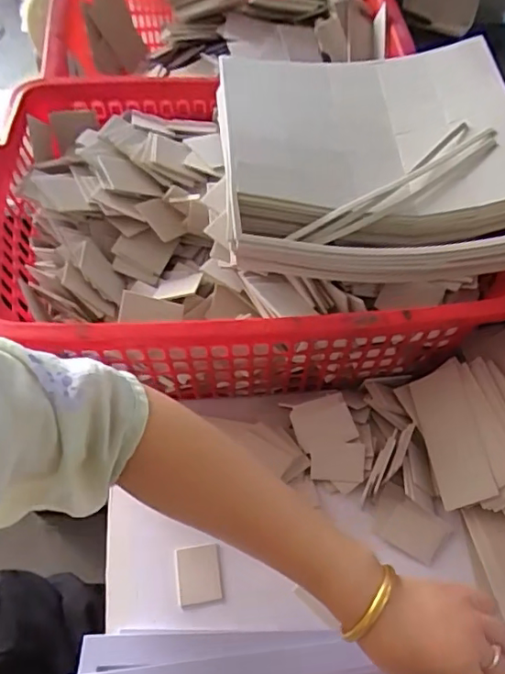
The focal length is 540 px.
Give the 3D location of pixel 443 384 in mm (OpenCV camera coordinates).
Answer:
(190, 48, 524)

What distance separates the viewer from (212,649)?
417 millimetres

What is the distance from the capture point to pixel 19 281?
547 millimetres

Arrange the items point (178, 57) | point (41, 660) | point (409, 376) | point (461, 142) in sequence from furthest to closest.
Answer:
point (178, 57), point (409, 376), point (461, 142), point (41, 660)

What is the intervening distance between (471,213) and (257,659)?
16.61 inches

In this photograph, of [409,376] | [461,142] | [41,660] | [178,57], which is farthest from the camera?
[178,57]

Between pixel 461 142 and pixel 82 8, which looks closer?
pixel 461 142

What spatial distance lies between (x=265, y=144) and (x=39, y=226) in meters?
0.243

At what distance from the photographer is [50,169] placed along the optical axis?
0.617 meters

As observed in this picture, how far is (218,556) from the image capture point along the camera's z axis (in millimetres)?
490

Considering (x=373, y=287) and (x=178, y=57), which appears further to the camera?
(x=178, y=57)

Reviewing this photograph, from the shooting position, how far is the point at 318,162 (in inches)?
21.02

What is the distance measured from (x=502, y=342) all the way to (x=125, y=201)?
1.330 ft

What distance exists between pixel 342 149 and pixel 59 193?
28.0 cm

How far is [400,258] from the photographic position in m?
0.472

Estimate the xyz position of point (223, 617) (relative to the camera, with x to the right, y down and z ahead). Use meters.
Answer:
(-0.027, 0.250, 0.457)

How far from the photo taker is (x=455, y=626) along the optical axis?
33.0cm

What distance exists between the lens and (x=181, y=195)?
57.2 centimetres

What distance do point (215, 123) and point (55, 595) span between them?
536mm

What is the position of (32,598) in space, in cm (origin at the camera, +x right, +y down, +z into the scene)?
(-21.1, 25.4, 52.0)

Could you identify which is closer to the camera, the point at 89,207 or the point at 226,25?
the point at 89,207

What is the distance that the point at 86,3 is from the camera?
893mm

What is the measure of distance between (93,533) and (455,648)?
3.830 feet
